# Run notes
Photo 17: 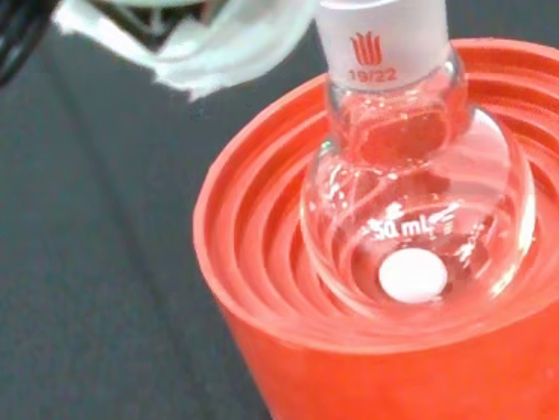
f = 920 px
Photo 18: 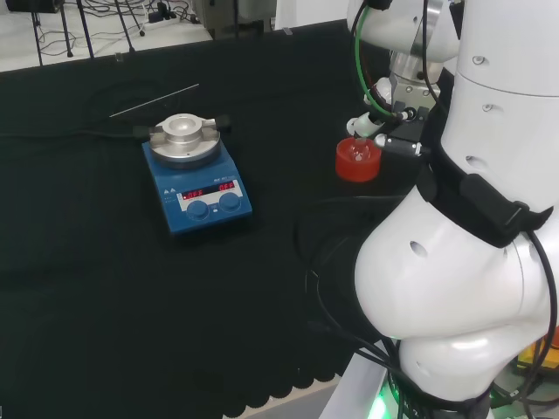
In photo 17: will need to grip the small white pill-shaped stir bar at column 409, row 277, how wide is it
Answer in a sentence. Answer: The small white pill-shaped stir bar at column 409, row 277 has a width of 0.013 m.
